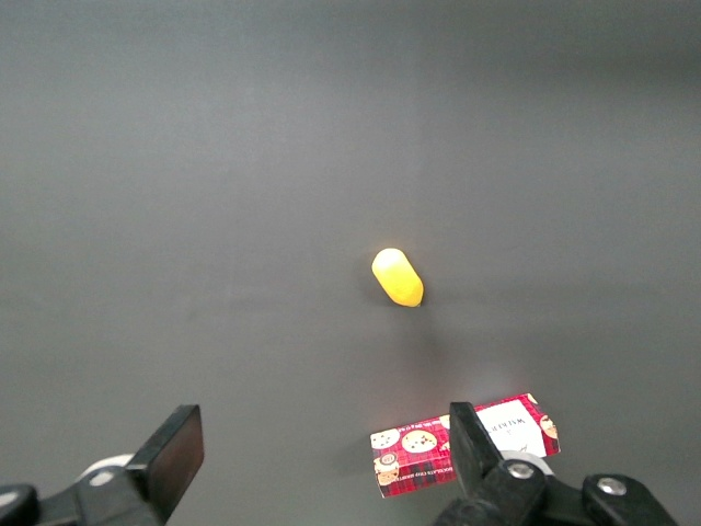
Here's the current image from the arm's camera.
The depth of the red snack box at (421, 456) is 567 mm.
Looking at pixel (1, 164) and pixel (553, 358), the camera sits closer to pixel (1, 164).
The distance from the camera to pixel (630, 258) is 587 mm.
